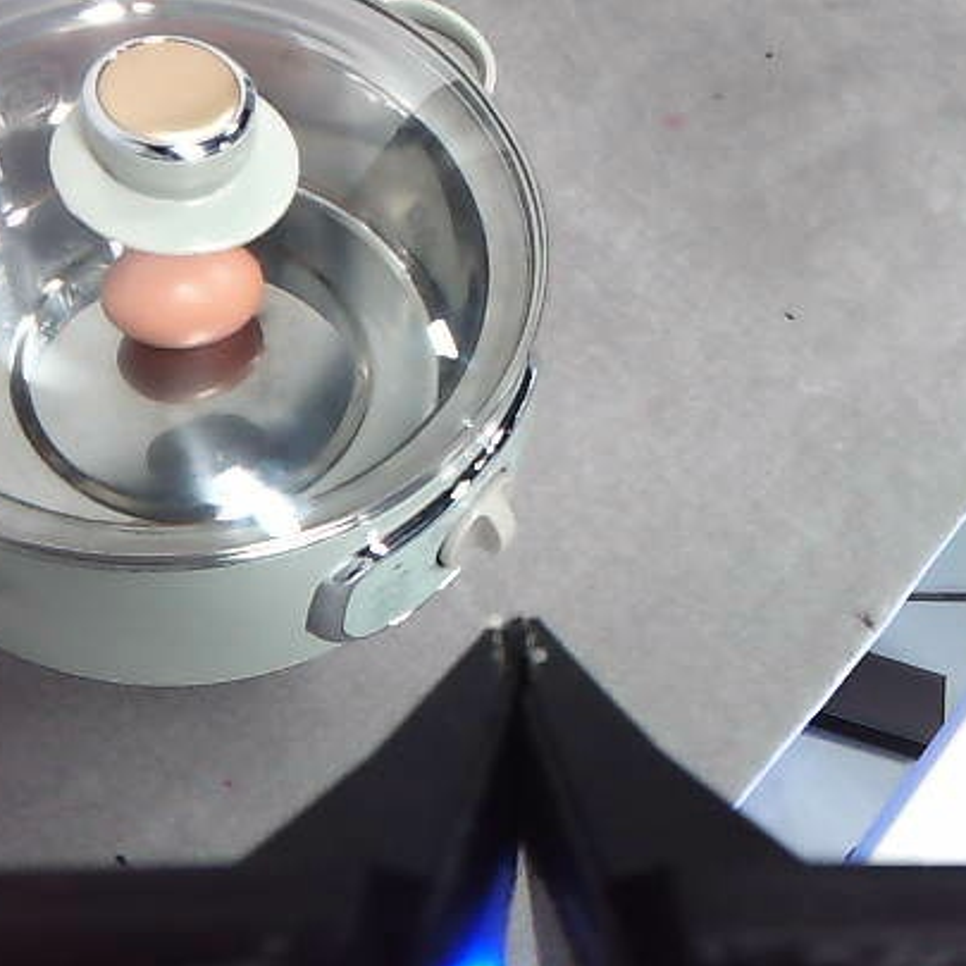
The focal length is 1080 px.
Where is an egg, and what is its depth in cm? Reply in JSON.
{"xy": [194, 299], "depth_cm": 33.5}
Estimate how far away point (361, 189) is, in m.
0.45
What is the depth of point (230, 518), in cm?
31.5
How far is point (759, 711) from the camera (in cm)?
46.2
